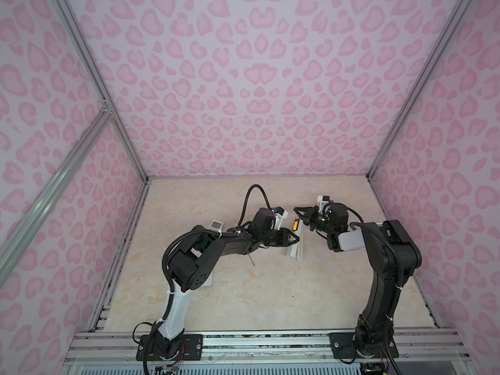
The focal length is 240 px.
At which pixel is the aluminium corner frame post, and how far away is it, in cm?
(65, 14), 70.4 cm
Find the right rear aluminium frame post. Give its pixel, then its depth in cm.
(456, 15), 72.7 cm
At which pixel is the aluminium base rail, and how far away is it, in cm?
(441, 345), 76.4 cm
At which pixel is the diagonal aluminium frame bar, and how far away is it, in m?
(8, 249), 0.535 m
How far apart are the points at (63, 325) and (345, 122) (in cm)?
126.3
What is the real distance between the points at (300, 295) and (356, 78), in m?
0.83
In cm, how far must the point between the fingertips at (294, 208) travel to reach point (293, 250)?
18.4
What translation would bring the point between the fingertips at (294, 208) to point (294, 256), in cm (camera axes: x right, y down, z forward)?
-2.0, 17.2, -10.4
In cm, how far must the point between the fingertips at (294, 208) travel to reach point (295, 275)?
26.4
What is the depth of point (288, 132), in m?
1.07
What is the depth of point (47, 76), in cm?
68.4
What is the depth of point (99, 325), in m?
0.81
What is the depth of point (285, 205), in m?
1.12
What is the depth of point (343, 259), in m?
0.95
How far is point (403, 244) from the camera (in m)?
0.56
